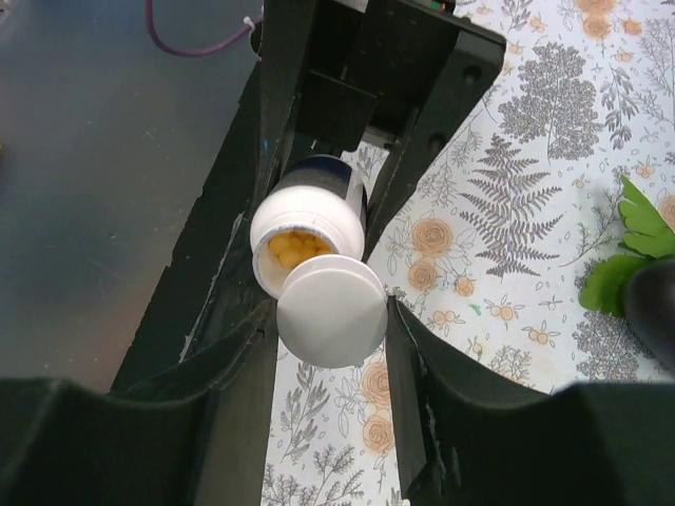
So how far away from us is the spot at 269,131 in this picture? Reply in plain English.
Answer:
The spot at 269,131 sits 19.2 centimeters from the camera.
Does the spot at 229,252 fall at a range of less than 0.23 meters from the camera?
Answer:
no
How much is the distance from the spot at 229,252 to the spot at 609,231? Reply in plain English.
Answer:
The vector from the spot at 229,252 to the spot at 609,231 has a length of 37.0 centimeters.
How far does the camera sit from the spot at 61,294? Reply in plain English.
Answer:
Looking through the camera, the spot at 61,294 is about 41.8 centimeters away.
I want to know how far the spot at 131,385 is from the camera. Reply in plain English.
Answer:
The spot at 131,385 is at a depth of 38.1 centimeters.
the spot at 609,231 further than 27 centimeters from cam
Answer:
yes
